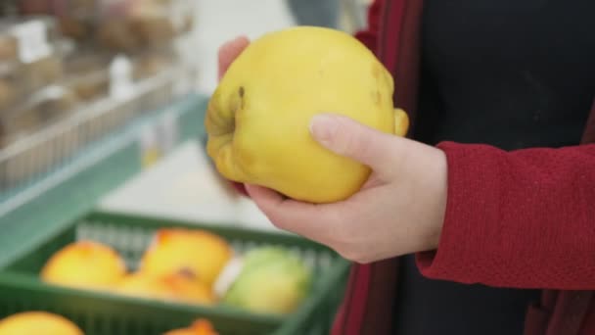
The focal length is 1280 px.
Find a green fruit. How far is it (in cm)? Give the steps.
Position in the image: (270, 282)
Edge pixels: (224, 296), (310, 271)
Span in pixels = √((310 − 224)² + (296 − 271)²) = 90 px
True span ≈ 8.0 cm
Distance = focal length × true span ÷ span in pixels = 1280 × 8.0 ÷ 90 = 113.8 cm
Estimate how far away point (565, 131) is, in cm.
79.9
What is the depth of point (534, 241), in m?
0.673
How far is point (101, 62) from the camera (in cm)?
156.7
